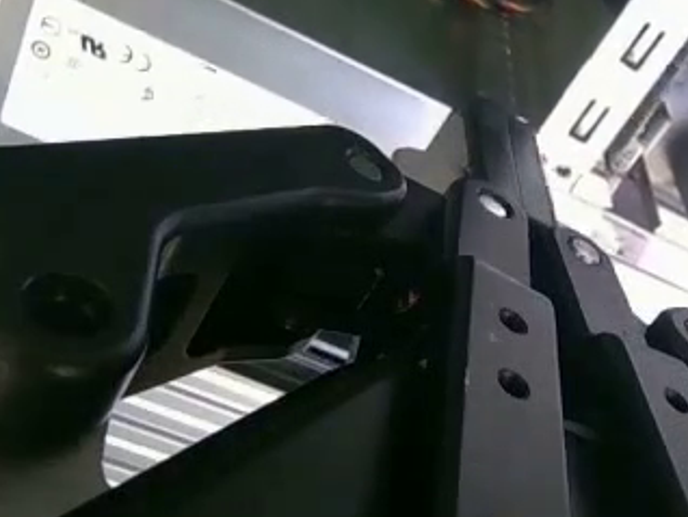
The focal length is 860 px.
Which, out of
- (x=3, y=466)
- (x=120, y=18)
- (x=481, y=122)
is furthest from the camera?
(x=120, y=18)

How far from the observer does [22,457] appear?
73mm

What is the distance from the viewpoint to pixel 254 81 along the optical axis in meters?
0.219

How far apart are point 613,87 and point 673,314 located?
0.094 metres

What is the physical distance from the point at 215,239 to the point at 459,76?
0.155 m

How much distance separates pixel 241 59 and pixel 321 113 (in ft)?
0.080

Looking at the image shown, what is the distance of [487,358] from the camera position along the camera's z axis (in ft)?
0.273

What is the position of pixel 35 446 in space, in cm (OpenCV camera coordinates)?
(-2.4, 1.5, 7.3)

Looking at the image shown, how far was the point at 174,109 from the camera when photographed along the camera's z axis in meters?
0.227

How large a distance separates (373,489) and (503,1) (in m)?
0.230

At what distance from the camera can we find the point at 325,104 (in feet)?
0.724

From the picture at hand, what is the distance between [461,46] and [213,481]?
0.203 meters

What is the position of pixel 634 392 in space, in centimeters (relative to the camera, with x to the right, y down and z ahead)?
(3.1, 1.4, 8.9)

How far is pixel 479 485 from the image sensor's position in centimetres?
6.8

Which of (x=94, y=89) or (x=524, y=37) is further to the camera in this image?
(x=524, y=37)

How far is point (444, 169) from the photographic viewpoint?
0.134m

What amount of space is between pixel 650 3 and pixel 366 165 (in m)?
0.102

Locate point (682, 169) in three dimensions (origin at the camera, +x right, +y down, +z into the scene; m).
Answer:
(0.157, -0.041, 0.380)

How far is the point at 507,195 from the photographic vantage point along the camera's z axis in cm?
12.2

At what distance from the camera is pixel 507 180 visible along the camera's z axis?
0.129 metres

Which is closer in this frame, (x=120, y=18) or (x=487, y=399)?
(x=487, y=399)

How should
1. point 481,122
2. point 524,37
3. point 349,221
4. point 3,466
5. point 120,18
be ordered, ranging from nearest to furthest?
point 3,466
point 349,221
point 481,122
point 120,18
point 524,37

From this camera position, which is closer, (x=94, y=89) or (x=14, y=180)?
(x=14, y=180)
